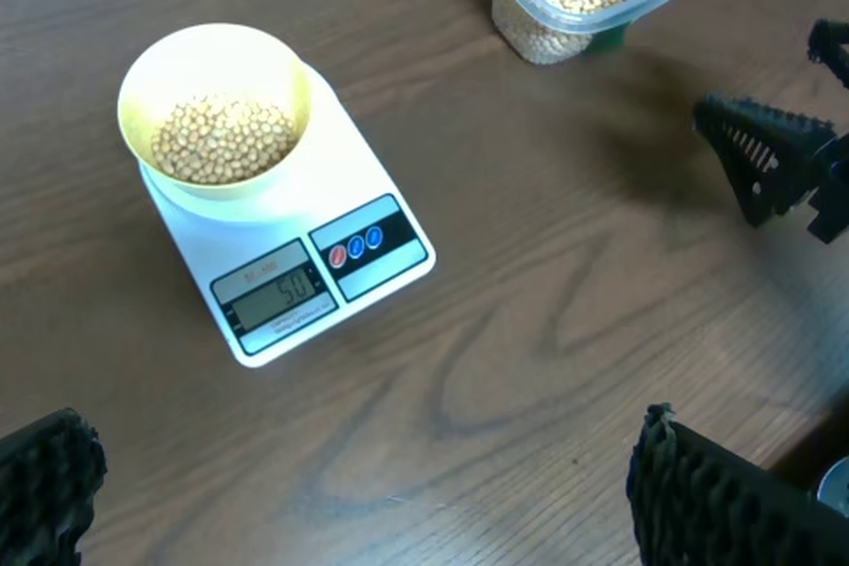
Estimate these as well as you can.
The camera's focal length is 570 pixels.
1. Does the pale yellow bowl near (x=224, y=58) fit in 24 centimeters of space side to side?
yep
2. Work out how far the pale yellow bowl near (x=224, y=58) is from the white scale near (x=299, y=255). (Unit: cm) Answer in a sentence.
The distance separating the pale yellow bowl near (x=224, y=58) and the white scale near (x=299, y=255) is roughly 14.0 centimeters.
